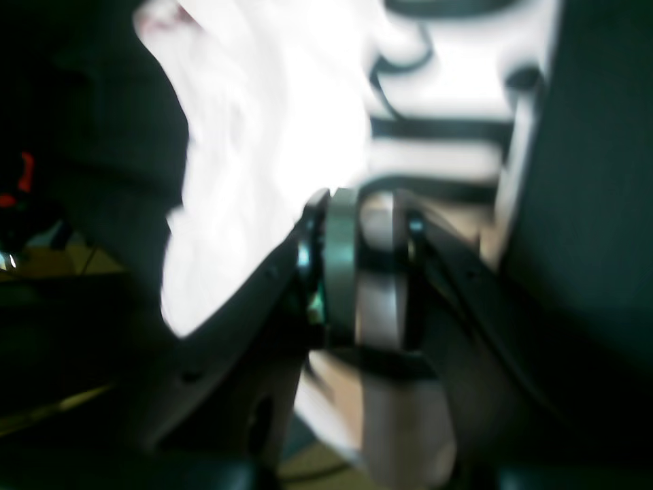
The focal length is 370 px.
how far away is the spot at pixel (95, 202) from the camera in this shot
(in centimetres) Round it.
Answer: 43 centimetres
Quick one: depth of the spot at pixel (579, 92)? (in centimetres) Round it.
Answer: 12 centimetres
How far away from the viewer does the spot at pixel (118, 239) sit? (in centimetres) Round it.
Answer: 40 centimetres
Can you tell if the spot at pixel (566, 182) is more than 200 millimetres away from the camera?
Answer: no
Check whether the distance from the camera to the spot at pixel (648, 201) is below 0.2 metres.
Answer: yes
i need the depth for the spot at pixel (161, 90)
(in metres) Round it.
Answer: 0.32 metres
